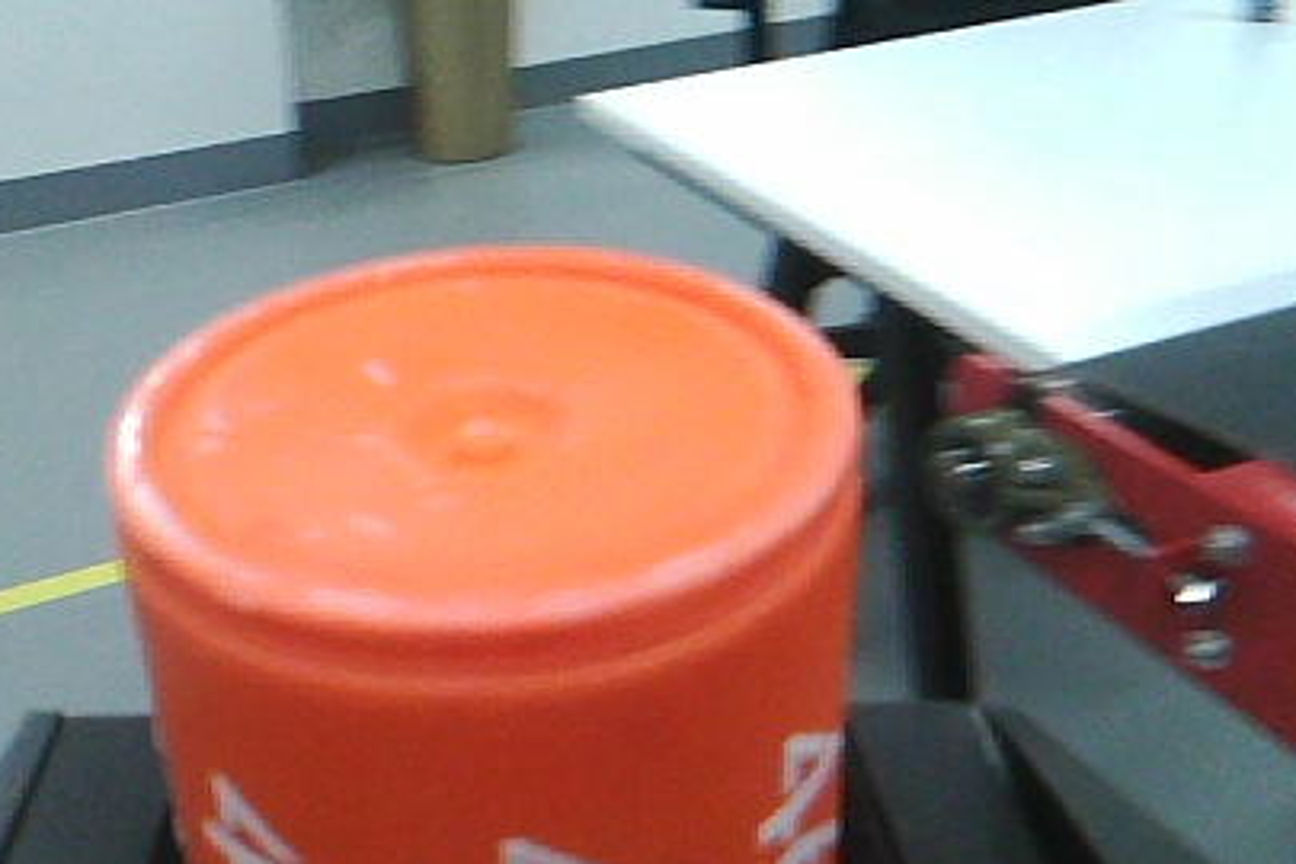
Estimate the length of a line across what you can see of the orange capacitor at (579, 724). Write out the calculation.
Real size ~ 3.8 cm
Endpoints: (158, 724), (843, 724)
Size in pixels = 843 - 158 = 685 px
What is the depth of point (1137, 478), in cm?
74.2
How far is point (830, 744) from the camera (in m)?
0.089
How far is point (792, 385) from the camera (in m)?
0.092
